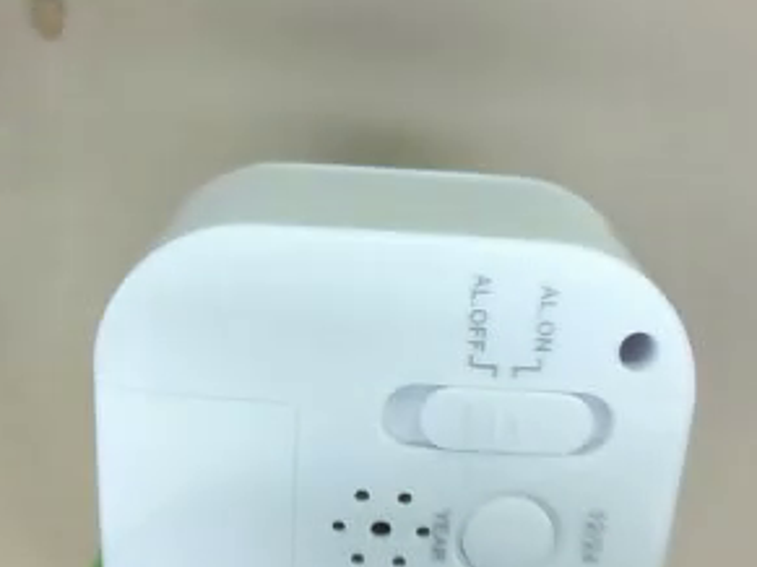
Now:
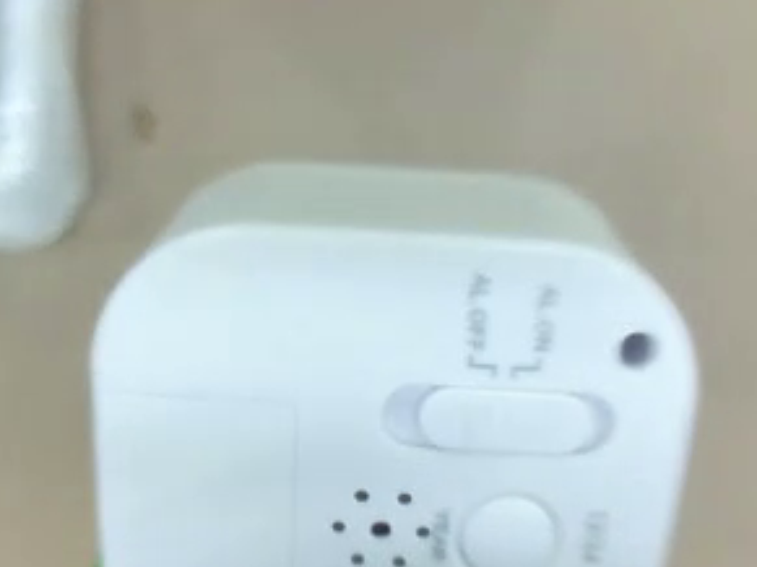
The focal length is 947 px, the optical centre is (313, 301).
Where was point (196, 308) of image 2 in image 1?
moved
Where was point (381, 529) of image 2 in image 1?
moved
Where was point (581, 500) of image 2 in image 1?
moved
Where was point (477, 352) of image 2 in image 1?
moved
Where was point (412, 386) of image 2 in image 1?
moved
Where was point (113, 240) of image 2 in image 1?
out of view
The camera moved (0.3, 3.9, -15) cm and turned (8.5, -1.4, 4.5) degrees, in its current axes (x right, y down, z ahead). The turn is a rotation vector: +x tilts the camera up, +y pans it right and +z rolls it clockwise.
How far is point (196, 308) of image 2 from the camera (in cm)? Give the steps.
In image 1: it moved, so can't triangulate
Depth by eye ≈ 9.4 cm
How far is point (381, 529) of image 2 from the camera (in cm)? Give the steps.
In image 1: it moved, so can't triangulate
Depth by eye ≈ 9.8 cm
